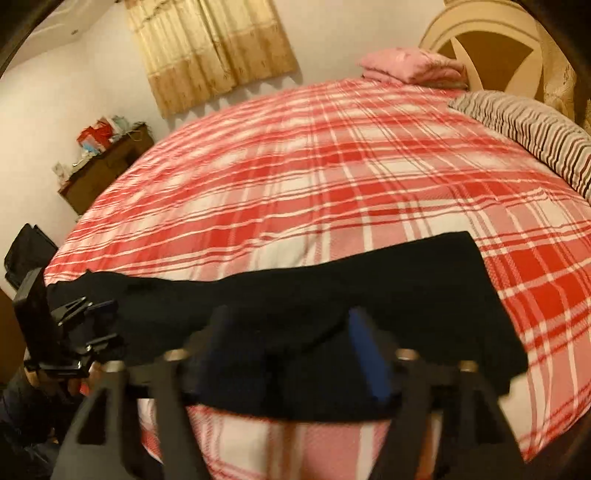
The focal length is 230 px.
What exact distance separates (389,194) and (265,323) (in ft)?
0.67

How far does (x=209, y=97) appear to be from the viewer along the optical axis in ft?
5.89

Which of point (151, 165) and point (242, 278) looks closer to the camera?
point (242, 278)

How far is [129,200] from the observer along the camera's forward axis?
0.57 m

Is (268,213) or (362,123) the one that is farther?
(362,123)

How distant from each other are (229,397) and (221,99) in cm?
250.1

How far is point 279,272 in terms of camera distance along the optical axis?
7.41 inches

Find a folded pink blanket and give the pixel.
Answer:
[413, 64]

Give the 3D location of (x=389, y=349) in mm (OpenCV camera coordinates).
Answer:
(38, 36, 73)

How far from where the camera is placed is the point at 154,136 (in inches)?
84.21

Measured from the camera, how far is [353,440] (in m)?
0.09

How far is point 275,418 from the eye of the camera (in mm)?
119

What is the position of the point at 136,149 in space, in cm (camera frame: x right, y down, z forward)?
(-166.9, -113.9, 190.0)

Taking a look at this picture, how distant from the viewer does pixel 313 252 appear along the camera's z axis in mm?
210

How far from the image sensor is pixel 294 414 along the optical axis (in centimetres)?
11.9

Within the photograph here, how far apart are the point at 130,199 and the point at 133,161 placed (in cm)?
201.1

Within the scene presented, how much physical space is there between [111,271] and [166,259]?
13.3 centimetres

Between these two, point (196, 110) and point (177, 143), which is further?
point (196, 110)
